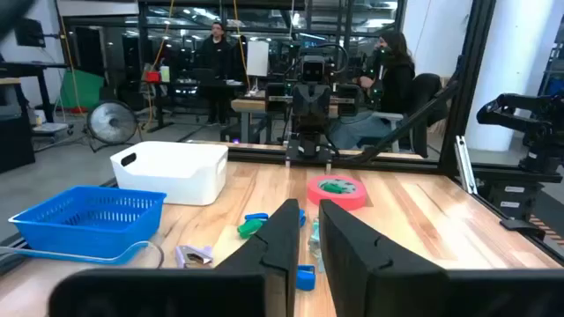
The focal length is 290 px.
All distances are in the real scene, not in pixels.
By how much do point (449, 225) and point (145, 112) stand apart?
15.892ft

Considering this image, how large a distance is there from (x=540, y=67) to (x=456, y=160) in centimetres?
466.9

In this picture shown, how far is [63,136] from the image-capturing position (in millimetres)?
3779

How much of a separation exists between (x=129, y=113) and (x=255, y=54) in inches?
87.32

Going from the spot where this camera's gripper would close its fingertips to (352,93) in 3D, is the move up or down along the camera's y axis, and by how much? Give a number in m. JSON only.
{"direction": "up", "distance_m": 0.158}

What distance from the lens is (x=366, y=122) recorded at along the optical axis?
2.285 m

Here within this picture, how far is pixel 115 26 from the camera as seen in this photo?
4.502 metres

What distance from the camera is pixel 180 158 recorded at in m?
0.621

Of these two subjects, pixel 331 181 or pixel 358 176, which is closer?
pixel 331 181

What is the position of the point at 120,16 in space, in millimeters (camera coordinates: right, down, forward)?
(-2583, -2293, 4461)

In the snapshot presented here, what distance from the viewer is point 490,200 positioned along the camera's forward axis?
74.9 cm

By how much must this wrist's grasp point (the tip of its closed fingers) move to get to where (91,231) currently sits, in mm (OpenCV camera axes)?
(-239, 64, 226)

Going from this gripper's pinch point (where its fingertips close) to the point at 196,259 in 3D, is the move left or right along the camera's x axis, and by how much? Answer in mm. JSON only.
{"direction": "left", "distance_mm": 122}

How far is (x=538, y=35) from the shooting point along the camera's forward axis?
326.2 cm

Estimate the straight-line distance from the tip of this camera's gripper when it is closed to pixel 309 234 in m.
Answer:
0.358

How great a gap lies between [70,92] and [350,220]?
18.216 feet

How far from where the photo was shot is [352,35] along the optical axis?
4702 millimetres

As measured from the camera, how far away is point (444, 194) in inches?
24.67

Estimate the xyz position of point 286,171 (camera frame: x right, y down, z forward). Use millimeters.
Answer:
(8, 25, 721)

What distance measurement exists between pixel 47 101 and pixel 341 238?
16.440 ft

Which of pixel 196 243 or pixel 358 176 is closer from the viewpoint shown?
pixel 196 243

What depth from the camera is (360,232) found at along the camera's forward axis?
0.248ft

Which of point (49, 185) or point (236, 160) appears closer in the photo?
point (236, 160)

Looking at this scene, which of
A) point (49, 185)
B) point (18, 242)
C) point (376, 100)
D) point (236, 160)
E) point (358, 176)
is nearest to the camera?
point (18, 242)

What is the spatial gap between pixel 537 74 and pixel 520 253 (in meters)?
4.975

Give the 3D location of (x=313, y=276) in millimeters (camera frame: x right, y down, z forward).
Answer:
(35, 136, 337)

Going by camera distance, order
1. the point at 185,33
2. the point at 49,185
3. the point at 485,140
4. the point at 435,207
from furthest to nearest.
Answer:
the point at 185,33 > the point at 485,140 > the point at 49,185 > the point at 435,207
